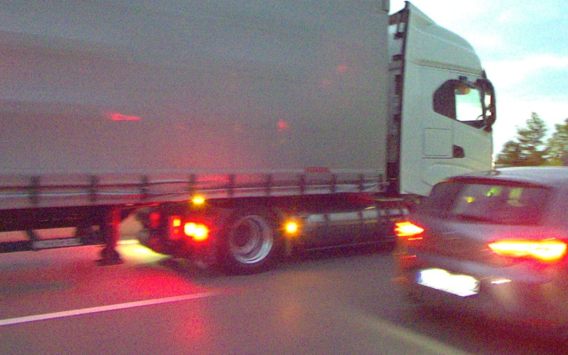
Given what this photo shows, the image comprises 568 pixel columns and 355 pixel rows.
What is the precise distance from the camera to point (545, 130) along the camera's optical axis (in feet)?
182

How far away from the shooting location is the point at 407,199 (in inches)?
123

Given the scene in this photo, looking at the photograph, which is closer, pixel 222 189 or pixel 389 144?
pixel 222 189

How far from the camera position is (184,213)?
6129mm

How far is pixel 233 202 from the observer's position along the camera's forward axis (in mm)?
6033

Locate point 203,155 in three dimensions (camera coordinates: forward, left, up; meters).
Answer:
(5.82, 0.95, 0.26)

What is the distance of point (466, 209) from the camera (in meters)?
3.27

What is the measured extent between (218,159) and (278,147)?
91cm

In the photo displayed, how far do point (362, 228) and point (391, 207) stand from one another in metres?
0.22

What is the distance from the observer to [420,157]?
7984 millimetres

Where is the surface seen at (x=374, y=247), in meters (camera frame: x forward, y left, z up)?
(2.89, -0.52, -0.39)

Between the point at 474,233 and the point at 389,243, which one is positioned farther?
the point at 474,233

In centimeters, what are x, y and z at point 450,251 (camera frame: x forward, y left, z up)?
(302, -99, -43)

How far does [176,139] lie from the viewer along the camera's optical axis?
18.5ft

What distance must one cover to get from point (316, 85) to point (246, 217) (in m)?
2.33

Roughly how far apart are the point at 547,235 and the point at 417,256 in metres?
1.25

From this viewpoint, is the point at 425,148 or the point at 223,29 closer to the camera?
the point at 223,29

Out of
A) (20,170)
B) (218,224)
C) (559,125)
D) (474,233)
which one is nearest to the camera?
(474,233)

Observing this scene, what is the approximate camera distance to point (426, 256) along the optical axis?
9.41ft

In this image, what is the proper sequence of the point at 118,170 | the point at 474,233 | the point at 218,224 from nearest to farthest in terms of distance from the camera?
the point at 474,233 → the point at 118,170 → the point at 218,224

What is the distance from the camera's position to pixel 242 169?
6113mm

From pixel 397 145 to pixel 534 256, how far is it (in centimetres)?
436

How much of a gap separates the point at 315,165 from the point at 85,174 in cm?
324
